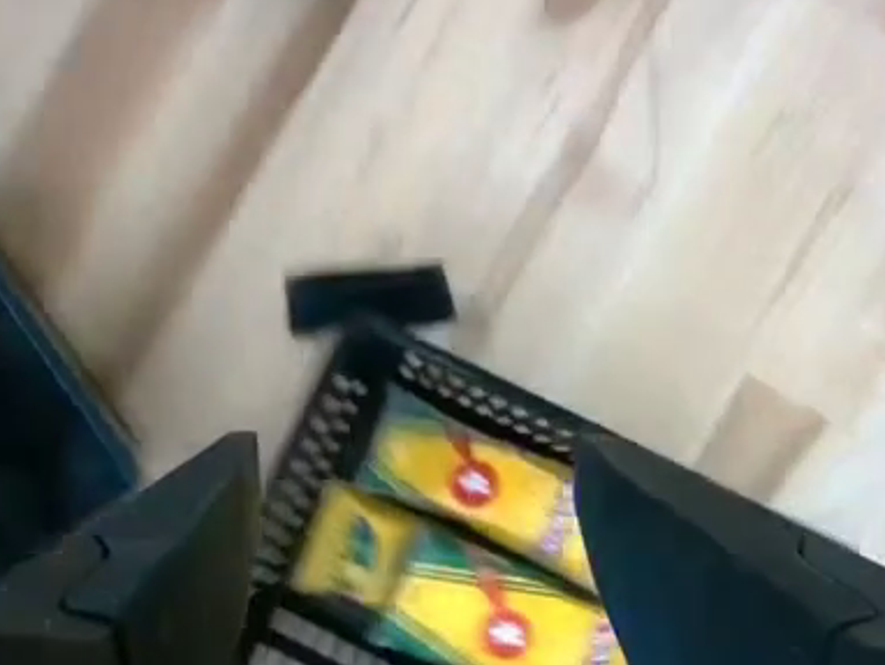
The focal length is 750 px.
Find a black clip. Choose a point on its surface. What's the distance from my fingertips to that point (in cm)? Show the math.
Where the fingertips would meet: at (415, 477), depth ≈ 11.0 cm
Black clip: at (369, 293), depth ≈ 24.9 cm
Ahead = object depth − fingertip depth = 24.9 − 11.0 = 13.9 cm
Right of the fingertips ≈ -0.2 cm
Down from the fingertips ≈ -3.7 cm
Distance = √(ahead² + right² + down²) = √(13.9² + (-0.2)² + (-3.7)²) = 14.4 cm
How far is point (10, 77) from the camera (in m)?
0.273
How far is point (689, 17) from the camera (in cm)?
25.8
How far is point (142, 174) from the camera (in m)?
0.269
